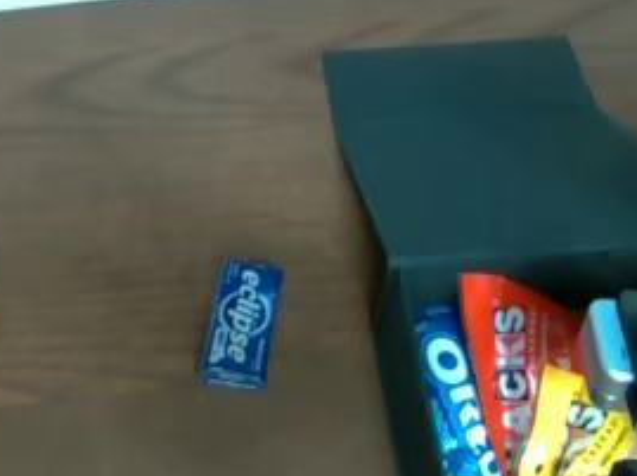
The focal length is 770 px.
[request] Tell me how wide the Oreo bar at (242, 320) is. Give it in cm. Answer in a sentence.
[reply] Measured across, the Oreo bar at (242, 320) comes to 3.8 centimetres.
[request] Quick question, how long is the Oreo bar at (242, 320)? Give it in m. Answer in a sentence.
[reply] Along its longest axis, the Oreo bar at (242, 320) measures 0.080 metres.
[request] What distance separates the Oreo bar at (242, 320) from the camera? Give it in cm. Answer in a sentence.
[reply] The range from the camera to the Oreo bar at (242, 320) is 46.5 centimetres.
